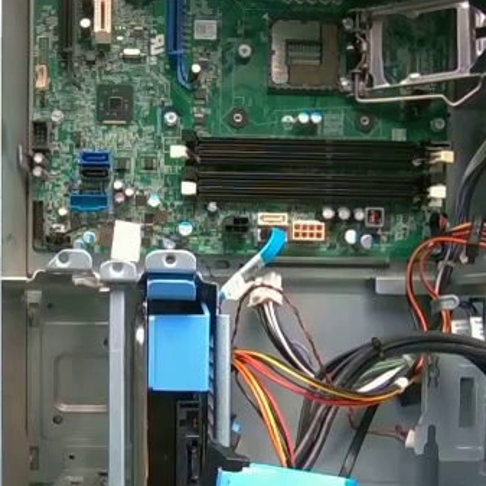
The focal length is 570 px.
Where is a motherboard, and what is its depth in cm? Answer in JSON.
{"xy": [204, 118], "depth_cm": 33.1}
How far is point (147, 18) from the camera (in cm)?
33.1
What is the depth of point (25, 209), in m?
0.33
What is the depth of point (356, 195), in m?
0.33
